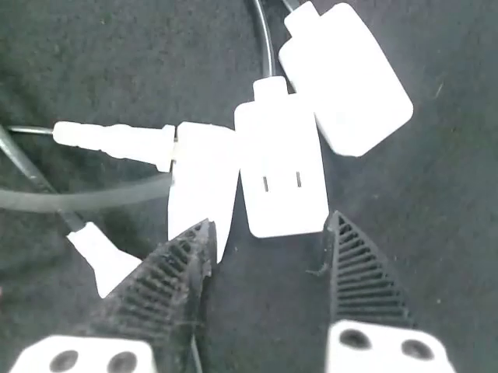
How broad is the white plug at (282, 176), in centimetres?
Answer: 2.8 centimetres
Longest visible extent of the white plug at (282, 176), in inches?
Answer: 2.3 inches
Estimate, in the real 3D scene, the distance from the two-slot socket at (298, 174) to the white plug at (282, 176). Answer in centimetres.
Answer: 0.6 centimetres
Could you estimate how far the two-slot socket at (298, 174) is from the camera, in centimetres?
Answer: 12.7 centimetres
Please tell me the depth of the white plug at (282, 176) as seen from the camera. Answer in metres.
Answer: 0.127 metres
